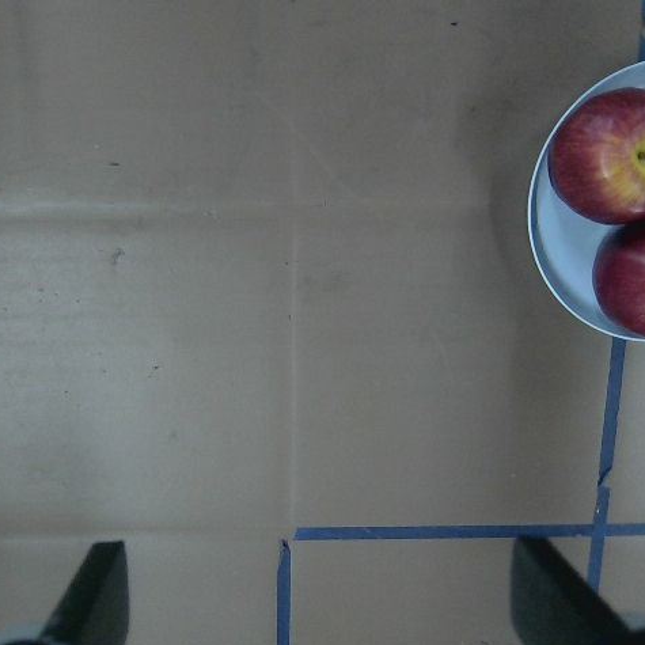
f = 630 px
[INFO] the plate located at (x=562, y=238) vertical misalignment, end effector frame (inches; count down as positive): -3.4
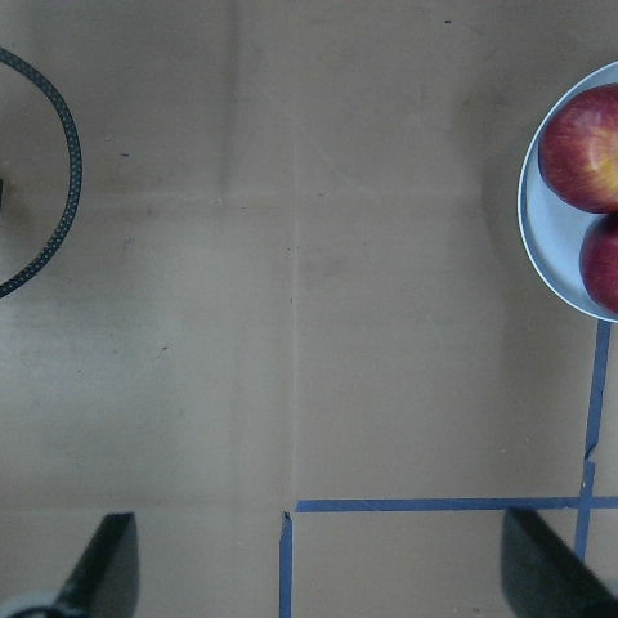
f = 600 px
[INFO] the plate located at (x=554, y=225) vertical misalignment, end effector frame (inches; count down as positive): -3.4
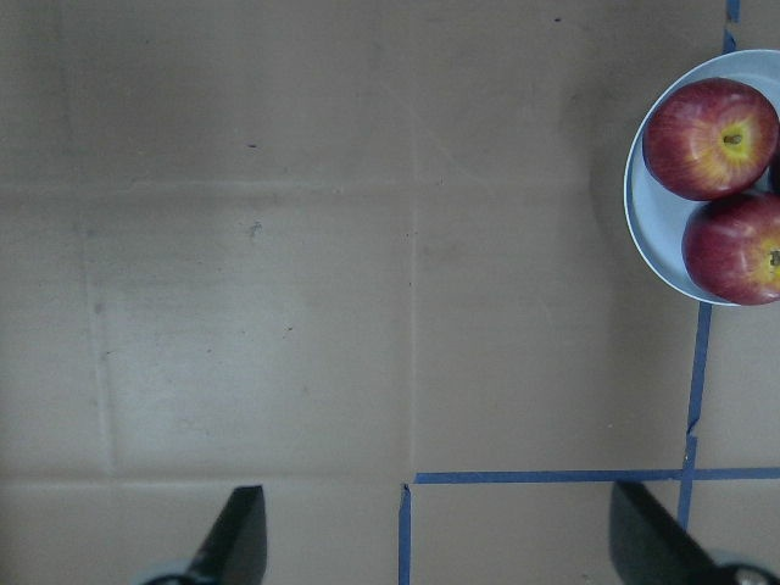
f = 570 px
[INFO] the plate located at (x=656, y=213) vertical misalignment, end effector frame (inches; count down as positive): -3.4
